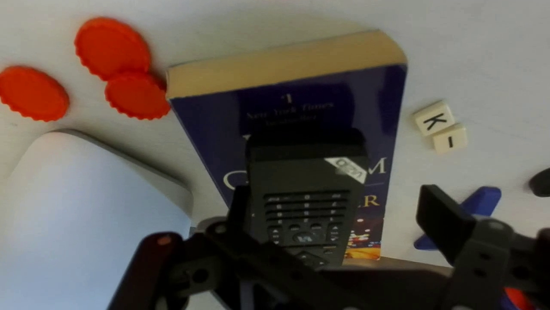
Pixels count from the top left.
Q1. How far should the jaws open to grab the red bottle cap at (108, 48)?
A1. 32 mm

